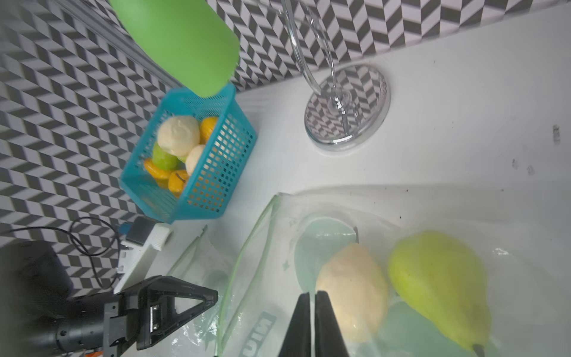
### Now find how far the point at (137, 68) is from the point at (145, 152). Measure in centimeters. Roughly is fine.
23 centimeters

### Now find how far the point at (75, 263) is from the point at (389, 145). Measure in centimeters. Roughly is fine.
75 centimeters

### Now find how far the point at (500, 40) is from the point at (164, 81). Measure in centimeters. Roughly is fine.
75 centimeters

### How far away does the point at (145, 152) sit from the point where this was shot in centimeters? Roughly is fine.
52 centimeters

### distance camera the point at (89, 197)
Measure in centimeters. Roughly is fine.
50 centimeters

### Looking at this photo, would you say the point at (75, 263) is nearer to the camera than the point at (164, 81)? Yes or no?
yes

